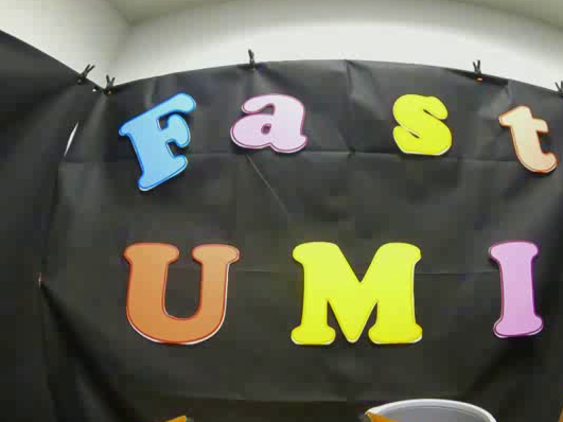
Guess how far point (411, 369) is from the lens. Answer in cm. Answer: That's 72.0 cm.
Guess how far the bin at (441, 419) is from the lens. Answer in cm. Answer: That's 44.0 cm.
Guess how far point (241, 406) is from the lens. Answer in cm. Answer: That's 66.9 cm.
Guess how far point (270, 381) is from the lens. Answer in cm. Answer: That's 70.1 cm.
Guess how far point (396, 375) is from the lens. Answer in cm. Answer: That's 71.3 cm.
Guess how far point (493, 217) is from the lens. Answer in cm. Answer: That's 85.6 cm.
